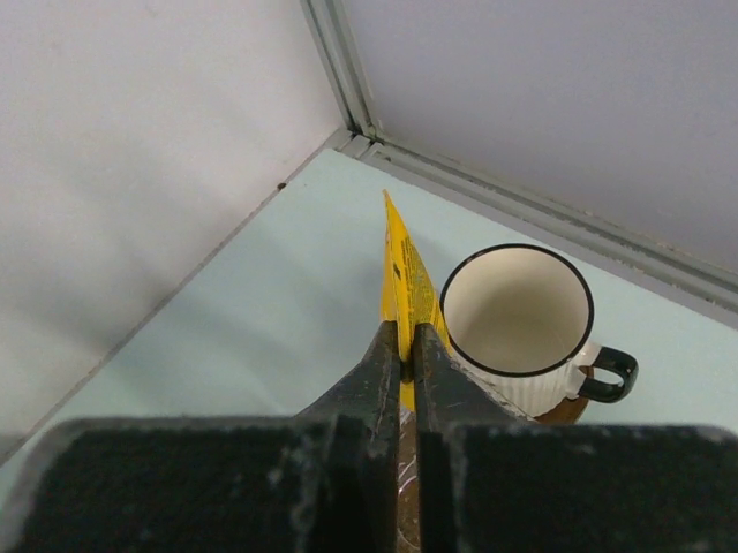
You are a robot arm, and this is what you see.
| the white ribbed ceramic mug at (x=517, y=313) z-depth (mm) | 341 |
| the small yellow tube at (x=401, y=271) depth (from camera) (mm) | 142 |
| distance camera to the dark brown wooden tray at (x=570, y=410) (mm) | 331 |
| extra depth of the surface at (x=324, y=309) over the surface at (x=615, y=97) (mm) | 94 |
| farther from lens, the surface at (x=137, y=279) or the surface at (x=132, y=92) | surface at (x=137, y=279) |
